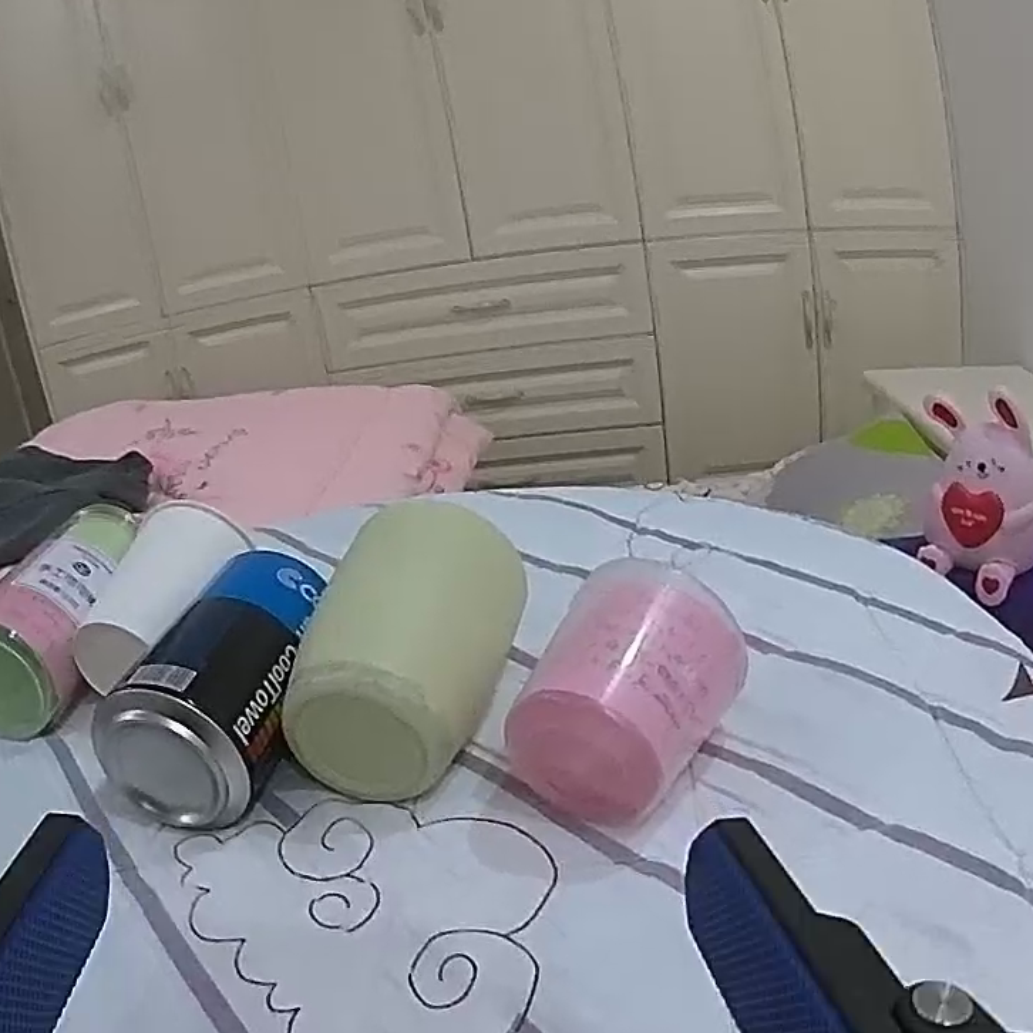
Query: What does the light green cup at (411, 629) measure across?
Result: About 7.0 centimetres.
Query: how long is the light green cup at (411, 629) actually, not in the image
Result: About 12.1 centimetres.
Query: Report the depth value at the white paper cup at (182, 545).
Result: About 41.6 centimetres.
